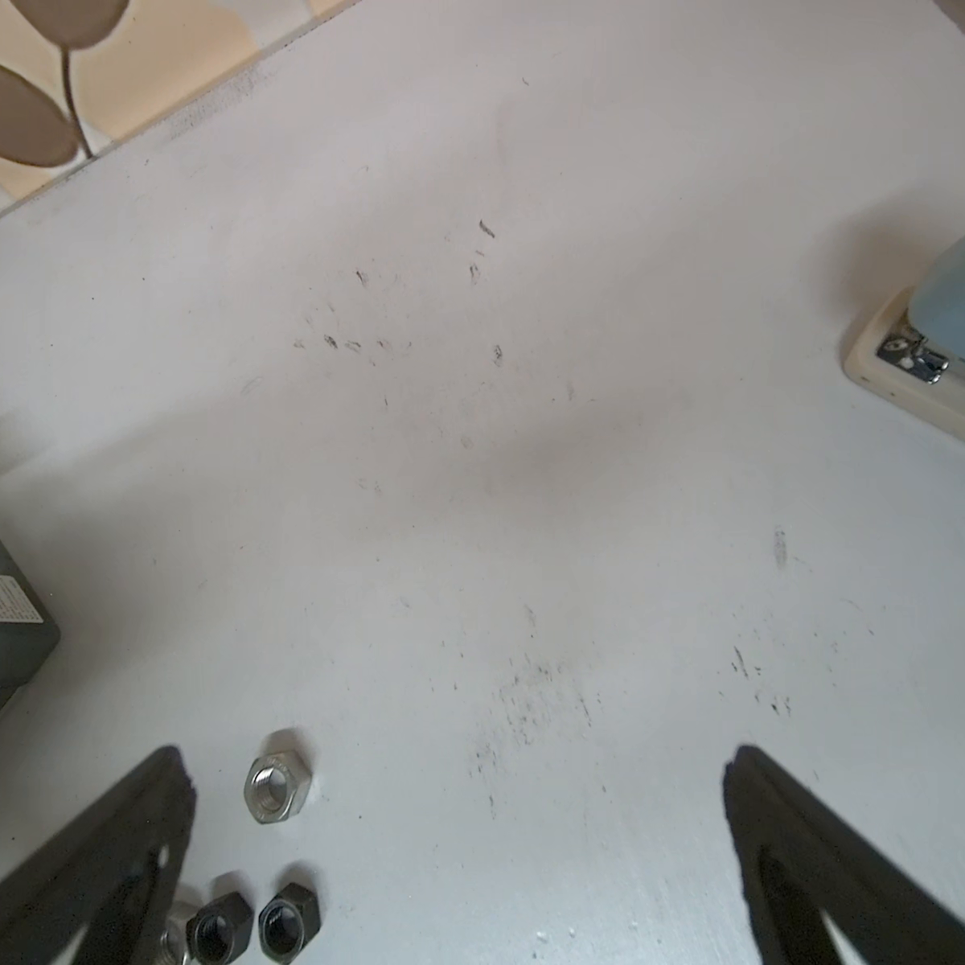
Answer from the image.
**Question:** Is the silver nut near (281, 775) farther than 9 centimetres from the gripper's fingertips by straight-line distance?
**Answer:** yes

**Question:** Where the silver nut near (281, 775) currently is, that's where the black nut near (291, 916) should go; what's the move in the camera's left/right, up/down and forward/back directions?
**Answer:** 0.9 centimetres left, 4.5 centimetres up and 1.7 centimetres forward

